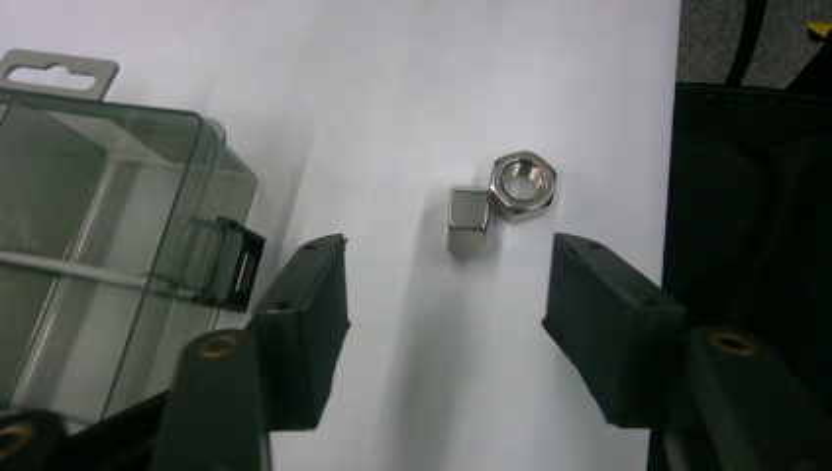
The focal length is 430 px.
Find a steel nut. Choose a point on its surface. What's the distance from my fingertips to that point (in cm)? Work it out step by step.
Where the fingertips would meet: at (452, 264), depth ≈ 11.4 cm
Steel nut: at (524, 177), depth ≈ 14.9 cm
Forward = object depth − fingertip depth = 14.9 − 11.4 = 3.5 cm
Right of the fingertips ≈ 2.9 cm
Down from the fingertips ≈ -2.8 cm
Straight-line distance = √(forward² + right² + down²) = √(3.5² + 2.9² + (-2.8)²) = 5.3 cm
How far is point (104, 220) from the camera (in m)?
0.161
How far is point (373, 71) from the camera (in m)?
0.171
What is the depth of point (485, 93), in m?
0.165
